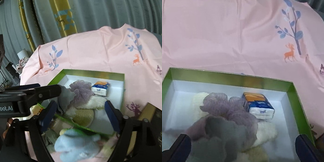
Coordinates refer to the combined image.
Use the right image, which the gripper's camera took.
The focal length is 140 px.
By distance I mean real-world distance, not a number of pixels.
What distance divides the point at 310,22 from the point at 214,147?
0.59 m

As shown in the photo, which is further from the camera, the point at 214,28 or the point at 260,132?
the point at 214,28

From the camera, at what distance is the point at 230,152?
0.17m

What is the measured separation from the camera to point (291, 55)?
0.50 metres

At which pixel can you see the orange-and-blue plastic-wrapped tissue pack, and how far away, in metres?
(258, 106), 0.260 metres

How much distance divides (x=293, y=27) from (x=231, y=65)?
28.4 cm

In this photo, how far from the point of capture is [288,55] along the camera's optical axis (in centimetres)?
49.3

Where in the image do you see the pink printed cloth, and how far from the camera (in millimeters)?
[209,29], 415 millimeters

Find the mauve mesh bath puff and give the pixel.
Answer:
(226,108)

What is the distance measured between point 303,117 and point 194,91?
0.760 feet

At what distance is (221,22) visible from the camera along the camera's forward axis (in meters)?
0.42

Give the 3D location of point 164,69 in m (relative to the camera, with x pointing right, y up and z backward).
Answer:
(-0.209, 0.035, -0.344)

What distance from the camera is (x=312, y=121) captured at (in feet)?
1.06

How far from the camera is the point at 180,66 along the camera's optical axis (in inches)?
14.54

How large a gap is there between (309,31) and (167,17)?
0.51 metres

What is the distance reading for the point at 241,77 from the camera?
289mm

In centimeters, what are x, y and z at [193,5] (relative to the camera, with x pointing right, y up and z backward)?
(-14.9, 23.3, -37.7)

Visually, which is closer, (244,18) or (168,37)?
(168,37)

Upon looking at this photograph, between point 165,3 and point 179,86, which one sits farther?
point 165,3

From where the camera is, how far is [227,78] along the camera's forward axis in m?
0.29
